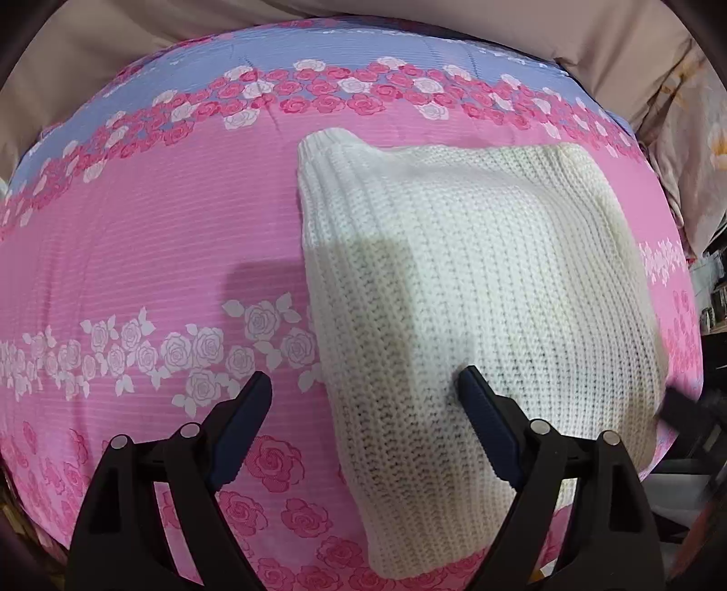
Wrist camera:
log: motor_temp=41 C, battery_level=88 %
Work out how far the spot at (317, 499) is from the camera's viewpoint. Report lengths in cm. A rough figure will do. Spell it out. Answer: Fifteen centimetres
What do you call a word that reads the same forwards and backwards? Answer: A palindrome
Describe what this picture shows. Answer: A cream ribbed knit item lies on a pink fabric with a rose pattern, with black gripper fingers reaching over it from the bottom of the view.
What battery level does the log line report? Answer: The log line reports a battery level of 88%.
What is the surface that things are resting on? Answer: Pink rose-patterned fabric
